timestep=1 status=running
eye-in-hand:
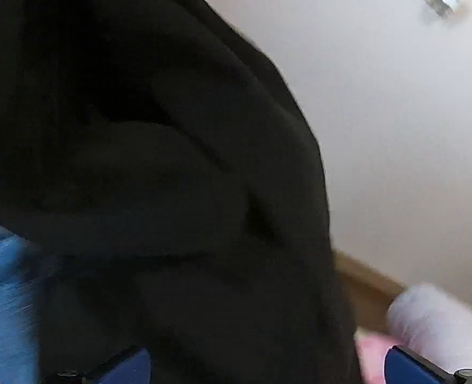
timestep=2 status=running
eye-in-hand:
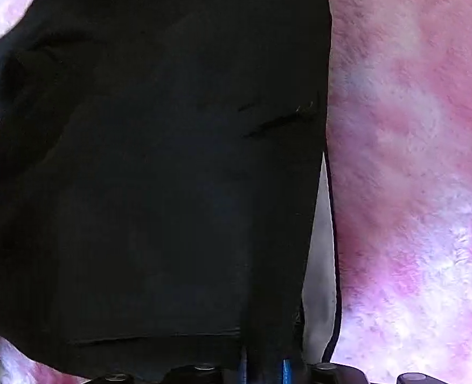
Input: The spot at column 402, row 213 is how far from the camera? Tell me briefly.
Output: Roughly 0.18 metres from the viewpoint.
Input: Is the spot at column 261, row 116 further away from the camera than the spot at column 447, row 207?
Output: yes
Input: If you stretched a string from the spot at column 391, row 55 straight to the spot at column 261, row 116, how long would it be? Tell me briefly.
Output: ~0.08 metres
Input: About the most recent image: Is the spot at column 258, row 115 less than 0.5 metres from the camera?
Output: yes
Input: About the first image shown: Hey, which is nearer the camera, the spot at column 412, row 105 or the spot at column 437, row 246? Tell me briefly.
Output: Looks like the spot at column 412, row 105.
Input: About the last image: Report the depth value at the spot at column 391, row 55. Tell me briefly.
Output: It's about 0.19 metres away.
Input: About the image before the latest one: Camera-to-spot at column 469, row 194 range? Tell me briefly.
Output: Close to 1.31 metres.
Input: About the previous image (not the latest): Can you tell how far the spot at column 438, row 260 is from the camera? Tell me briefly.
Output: Approximately 1.50 metres.
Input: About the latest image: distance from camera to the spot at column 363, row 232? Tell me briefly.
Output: The depth is 0.18 metres.
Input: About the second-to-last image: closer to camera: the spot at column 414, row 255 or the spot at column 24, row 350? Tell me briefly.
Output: Looks like the spot at column 24, row 350.
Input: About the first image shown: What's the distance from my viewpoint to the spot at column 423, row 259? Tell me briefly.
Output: The spot at column 423, row 259 sits about 1.51 metres away.
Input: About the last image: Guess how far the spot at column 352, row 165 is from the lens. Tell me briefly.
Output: 0.19 metres.
